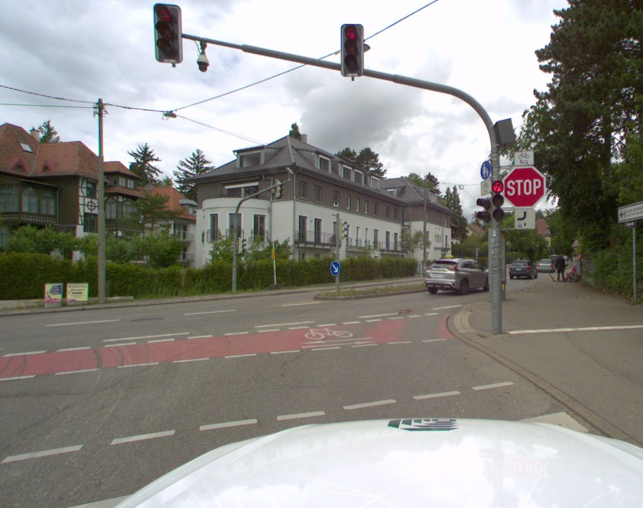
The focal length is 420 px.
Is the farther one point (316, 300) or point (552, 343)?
point (316, 300)

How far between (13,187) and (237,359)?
47937mm

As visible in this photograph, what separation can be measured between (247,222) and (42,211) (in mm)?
23151

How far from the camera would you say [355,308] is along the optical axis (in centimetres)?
1376

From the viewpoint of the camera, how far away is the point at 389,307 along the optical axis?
14.0 meters

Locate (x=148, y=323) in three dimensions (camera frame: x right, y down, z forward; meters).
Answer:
(-4.44, 1.86, 12.63)

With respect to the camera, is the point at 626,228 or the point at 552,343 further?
the point at 626,228

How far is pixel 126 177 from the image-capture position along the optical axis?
52669mm

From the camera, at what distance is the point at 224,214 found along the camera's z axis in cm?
3790

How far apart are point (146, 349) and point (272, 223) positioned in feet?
99.5

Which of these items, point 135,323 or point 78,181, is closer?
point 135,323

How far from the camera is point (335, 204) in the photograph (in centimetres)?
4241

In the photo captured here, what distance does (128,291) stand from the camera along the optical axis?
2529 centimetres

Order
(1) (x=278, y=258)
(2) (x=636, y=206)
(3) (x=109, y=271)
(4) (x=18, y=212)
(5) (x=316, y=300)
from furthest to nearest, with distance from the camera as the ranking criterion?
(4) (x=18, y=212)
(1) (x=278, y=258)
(3) (x=109, y=271)
(5) (x=316, y=300)
(2) (x=636, y=206)

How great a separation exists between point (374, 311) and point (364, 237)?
33423 millimetres

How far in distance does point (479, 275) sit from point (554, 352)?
13493mm

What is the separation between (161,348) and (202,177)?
1436 inches

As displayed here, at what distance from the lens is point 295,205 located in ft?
122

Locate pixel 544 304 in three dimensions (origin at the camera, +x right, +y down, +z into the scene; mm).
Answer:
(7144, 1610, 12236)

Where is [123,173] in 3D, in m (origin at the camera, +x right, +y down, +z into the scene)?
(-20.70, -8.67, 52.03)

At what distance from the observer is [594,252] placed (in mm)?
16651

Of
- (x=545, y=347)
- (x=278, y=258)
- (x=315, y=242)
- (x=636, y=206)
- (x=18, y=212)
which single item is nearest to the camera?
(x=545, y=347)

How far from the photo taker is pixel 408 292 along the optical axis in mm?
19204
